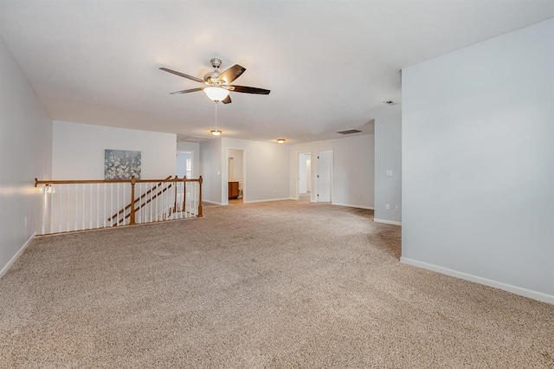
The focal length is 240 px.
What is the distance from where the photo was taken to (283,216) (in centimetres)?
601

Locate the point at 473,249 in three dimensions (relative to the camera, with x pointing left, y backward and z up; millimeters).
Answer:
(-2013, -2434, -659)

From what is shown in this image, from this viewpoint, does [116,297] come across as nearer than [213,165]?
Yes

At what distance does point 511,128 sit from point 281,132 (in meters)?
5.45

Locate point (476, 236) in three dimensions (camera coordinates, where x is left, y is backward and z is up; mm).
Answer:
(-2025, -2416, -532)

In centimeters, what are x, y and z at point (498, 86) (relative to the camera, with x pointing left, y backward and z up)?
(-212, -229, 94)

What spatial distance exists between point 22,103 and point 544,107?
230 inches

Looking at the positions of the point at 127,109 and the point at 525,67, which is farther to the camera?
the point at 127,109

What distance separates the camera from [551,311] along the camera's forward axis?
74.0 inches

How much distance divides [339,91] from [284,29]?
1.89 m

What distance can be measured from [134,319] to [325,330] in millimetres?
1375

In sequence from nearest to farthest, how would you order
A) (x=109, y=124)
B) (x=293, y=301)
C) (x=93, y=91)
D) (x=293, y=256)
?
(x=293, y=301) < (x=293, y=256) < (x=93, y=91) < (x=109, y=124)

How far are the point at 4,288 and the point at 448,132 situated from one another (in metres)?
4.60

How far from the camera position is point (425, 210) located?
2.77m

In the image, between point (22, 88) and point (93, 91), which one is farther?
point (93, 91)

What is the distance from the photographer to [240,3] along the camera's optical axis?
1.86 m

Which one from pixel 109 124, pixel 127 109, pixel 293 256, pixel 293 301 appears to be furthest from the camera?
pixel 109 124

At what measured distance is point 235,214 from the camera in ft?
21.0

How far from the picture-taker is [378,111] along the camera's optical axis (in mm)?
4977

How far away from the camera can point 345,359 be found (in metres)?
1.36

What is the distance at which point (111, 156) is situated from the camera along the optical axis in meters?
6.67

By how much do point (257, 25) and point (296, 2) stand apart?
431mm

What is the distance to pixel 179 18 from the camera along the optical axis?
2049 mm
